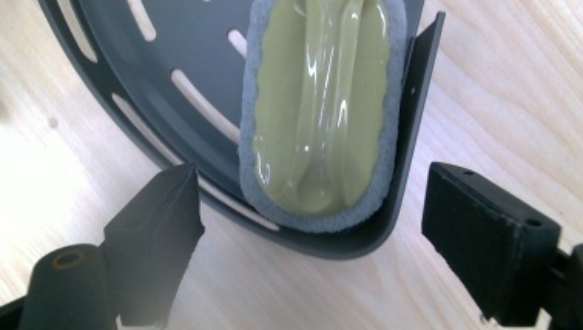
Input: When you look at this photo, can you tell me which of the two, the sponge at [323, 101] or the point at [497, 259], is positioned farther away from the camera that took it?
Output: It would be the sponge at [323, 101].
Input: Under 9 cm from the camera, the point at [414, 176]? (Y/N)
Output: N
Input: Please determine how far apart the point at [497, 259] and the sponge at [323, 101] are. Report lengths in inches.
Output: Roughly 3.8 in in a straight line.
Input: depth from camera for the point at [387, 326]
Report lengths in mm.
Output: Roughly 205 mm from the viewpoint.
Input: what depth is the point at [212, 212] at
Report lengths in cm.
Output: It's roughly 20.1 cm from the lens.
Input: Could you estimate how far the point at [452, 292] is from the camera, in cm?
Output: The depth is 20.2 cm.
